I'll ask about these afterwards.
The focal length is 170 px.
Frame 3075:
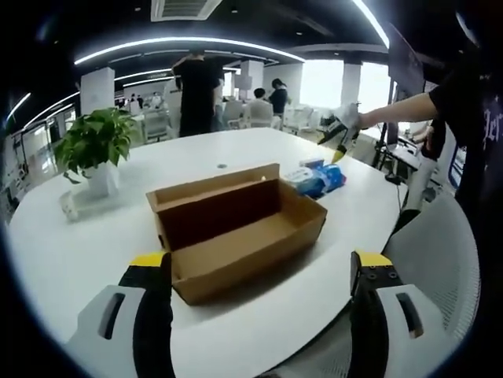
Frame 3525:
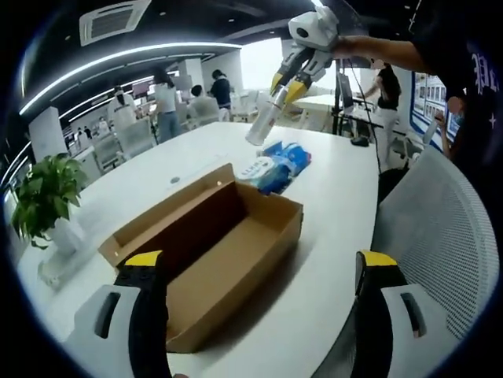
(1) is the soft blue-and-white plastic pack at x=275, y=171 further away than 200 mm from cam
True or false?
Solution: True
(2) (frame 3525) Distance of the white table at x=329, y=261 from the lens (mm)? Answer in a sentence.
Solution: The distance from the camera to the white table at x=329, y=261 comes out to 255 mm.
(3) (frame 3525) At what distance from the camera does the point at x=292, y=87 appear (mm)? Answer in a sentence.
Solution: The depth of the point at x=292, y=87 is 245 mm.
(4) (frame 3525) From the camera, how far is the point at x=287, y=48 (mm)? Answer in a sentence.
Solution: The depth of the point at x=287, y=48 is 3938 mm.
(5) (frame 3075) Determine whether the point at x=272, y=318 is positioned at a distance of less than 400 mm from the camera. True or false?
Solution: True
